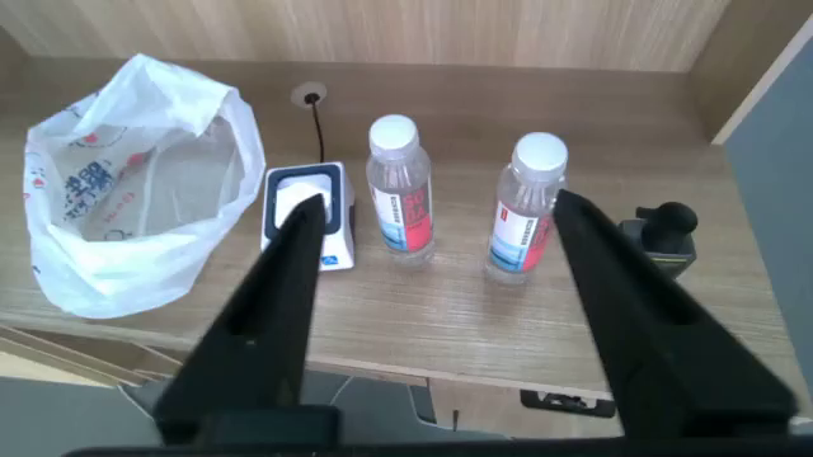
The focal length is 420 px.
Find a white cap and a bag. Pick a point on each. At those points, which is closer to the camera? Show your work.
White cap: pixel (385, 146), depth ≈ 33.5 cm
Bag: pixel (145, 159), depth ≈ 59.8 cm
Comparison: 33.5 < 59.8
Closer to the camera: white cap
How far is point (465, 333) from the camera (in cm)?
45.1
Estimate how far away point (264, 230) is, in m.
0.458
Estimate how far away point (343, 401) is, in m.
1.055
